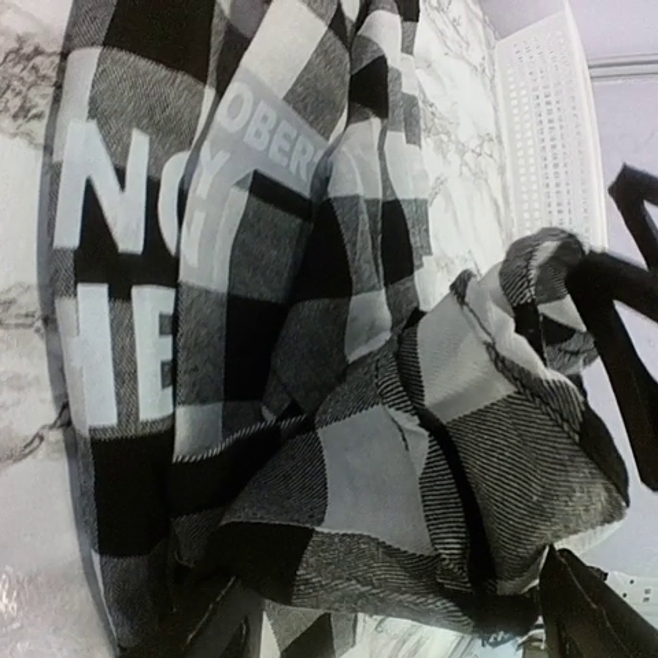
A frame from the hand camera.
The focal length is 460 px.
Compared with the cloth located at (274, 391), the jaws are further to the right in the image.
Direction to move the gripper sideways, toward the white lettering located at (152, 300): left.
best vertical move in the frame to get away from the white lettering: down
